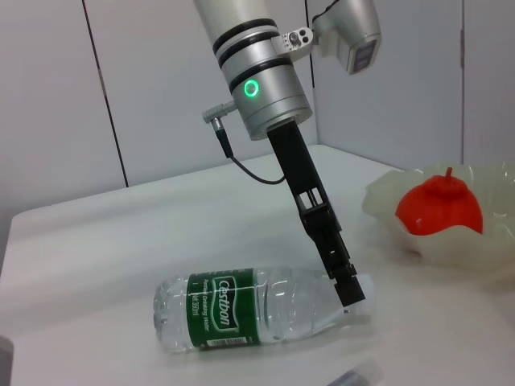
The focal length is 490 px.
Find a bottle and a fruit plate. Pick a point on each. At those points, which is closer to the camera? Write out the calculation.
Bottle: at (258, 305), depth ≈ 39.1 cm
Fruit plate: at (455, 247), depth ≈ 45.1 cm
Depths: 39.1 < 45.1
Answer: bottle
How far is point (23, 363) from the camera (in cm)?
43.3
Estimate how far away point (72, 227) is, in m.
0.74
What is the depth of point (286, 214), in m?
0.68
